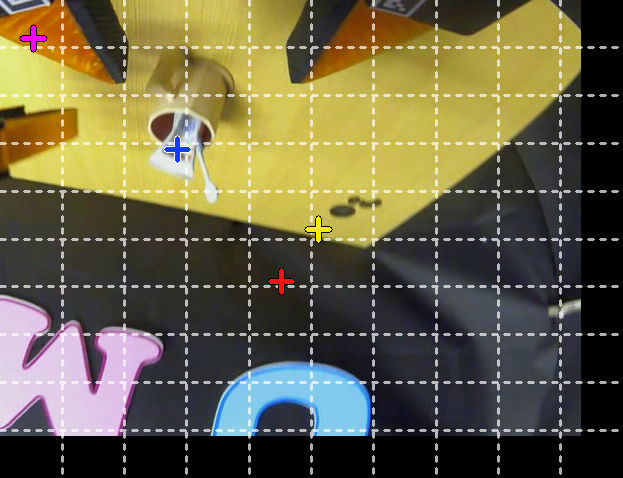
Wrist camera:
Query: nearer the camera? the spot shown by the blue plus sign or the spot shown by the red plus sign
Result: The spot shown by the blue plus sign.
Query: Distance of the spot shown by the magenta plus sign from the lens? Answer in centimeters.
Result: 7.5cm.
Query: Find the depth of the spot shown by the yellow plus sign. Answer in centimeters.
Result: 75.3cm.
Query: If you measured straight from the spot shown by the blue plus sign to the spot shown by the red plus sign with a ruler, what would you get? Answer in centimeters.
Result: 42.8cm.
